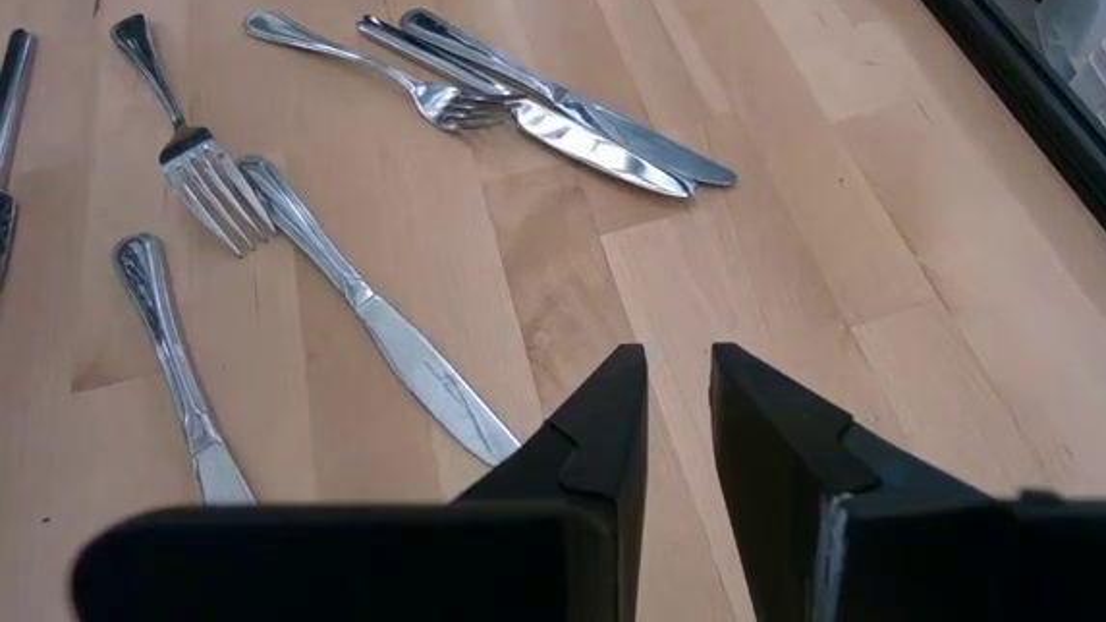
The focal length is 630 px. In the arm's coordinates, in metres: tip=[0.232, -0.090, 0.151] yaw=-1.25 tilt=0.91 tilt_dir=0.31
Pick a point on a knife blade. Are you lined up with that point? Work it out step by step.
Knife blade: at (547, 126)
Going straight down, the gripper lands at: (639, 528)
Offset right in the image ≈ -0.046 m
Offset up in the image ≈ 0.195 m
Image right, in the arm's axes = (cos(yaw), sin(yaw)) = (cos(-1.25), sin(-1.25)) = (0.315, -0.949)
Image up, in the arm's axes = (-sin(yaw), cos(yaw)) = (0.949, 0.315)
Move = offset right * image right + offset up * image up = -0.046 * (0.315, -0.949) + 0.195 * (0.949, 0.315) = (0.171, 0.105) m
New position = tip + move = (0.232, -0.090) + (0.171, 0.105) = (0.403, 0.015) m
Length of the move = sqrt(0.171^2 + 0.105^2) = 0.201 m
Lined up (within 0.02 m)? 0.201 >= 0.02, so no
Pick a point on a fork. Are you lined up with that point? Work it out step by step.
Fork: at (456, 109)
Going straight down, the gripper lands at: (639, 528)
Offset right in the image ≈ -0.095 m
Offset up in the image ≈ 0.206 m
Image right, in the arm's axes = (cos(yaw), sin(yaw)) = (cos(-1.25), sin(-1.25)) = (0.315, -0.949)
Image up, in the arm's axes = (-sin(yaw), cos(yaw)) = (0.949, 0.315)
Move = offset right * image right + offset up * image up = -0.095 * (0.315, -0.949) + 0.206 * (0.949, 0.315) = (0.166, 0.155) m
New position = tip + move = (0.232, -0.090) + (0.166, 0.155) = (0.398, 0.065) m
Length of the move = sqrt(0.166^2 + 0.155^2) = 0.227 m
Lined up (within 0.02 m)? 0.227 >= 0.02, so no
